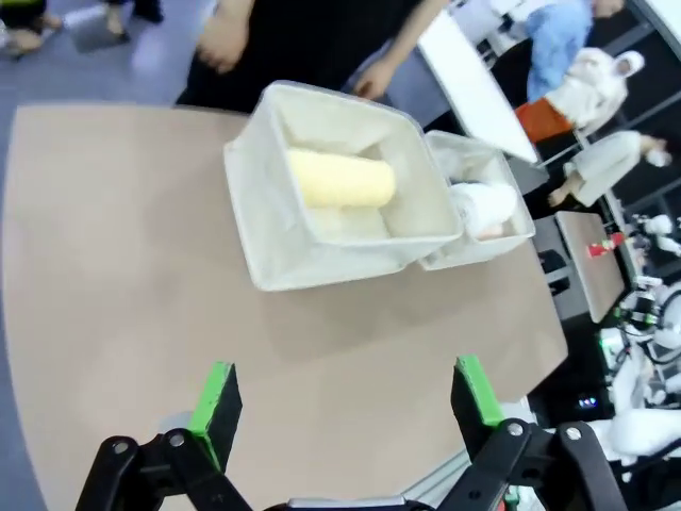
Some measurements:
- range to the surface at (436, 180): 57.3 cm
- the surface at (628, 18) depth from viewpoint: 261.1 cm
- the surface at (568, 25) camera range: 136.5 cm
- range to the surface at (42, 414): 25.9 cm
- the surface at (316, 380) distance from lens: 46.0 cm
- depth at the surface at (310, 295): 50.3 cm
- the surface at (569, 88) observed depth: 234.4 cm
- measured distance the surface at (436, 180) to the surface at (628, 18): 427.8 cm
